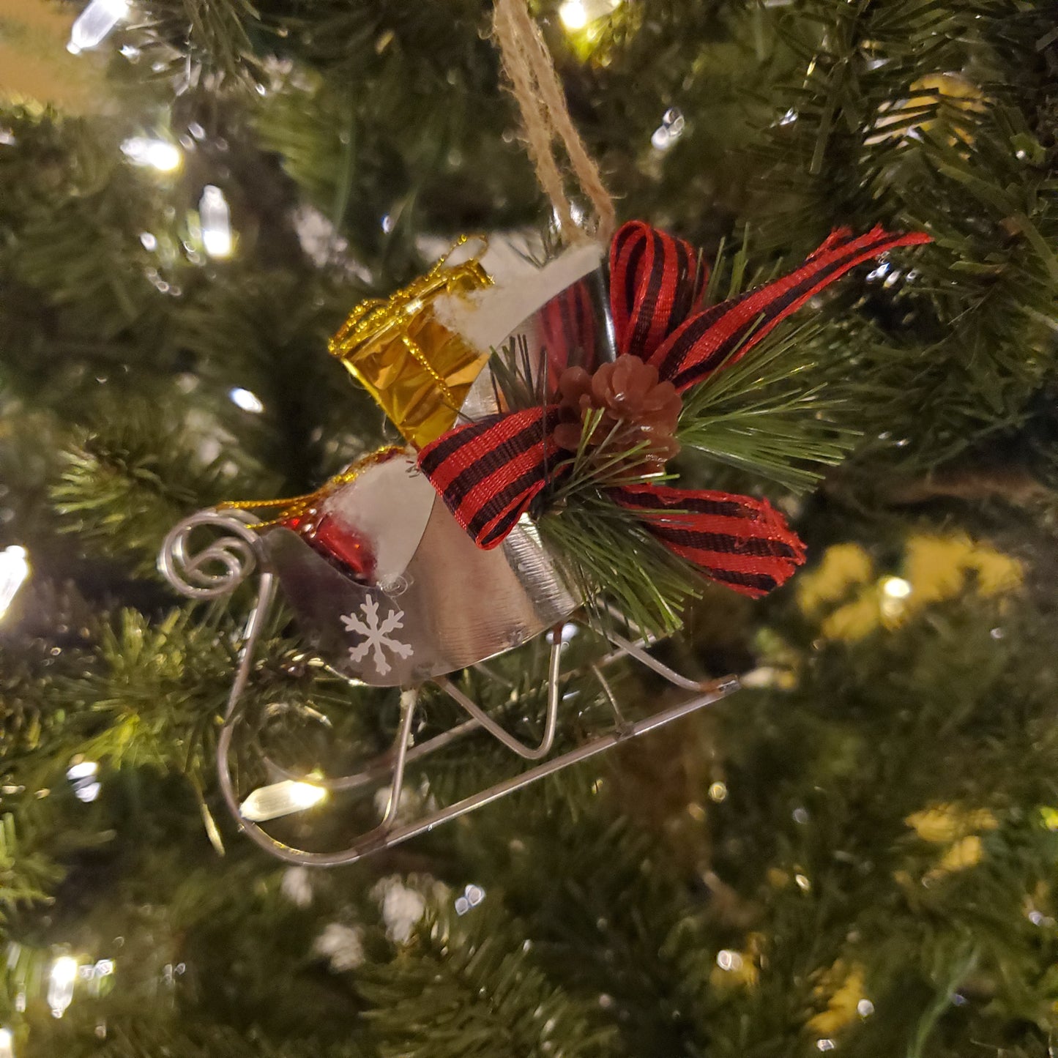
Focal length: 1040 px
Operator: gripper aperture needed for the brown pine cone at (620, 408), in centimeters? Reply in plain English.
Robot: The breadth of the brown pine cone at (620, 408) is about 1.6 cm.
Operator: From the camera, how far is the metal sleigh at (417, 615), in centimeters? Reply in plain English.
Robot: From where the picture was taken, the metal sleigh at (417, 615) is about 15.9 cm away.
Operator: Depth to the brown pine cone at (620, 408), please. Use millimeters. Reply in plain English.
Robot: From the viewpoint of this photo, the brown pine cone at (620, 408) is 142 mm away.
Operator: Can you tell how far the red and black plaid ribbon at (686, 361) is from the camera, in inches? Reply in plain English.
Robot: Looking through the camera, the red and black plaid ribbon at (686, 361) is about 5.7 in away.
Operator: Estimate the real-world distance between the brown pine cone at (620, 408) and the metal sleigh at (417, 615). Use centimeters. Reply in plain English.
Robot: From the brown pine cone at (620, 408) to the metal sleigh at (417, 615) it is 4.5 cm.
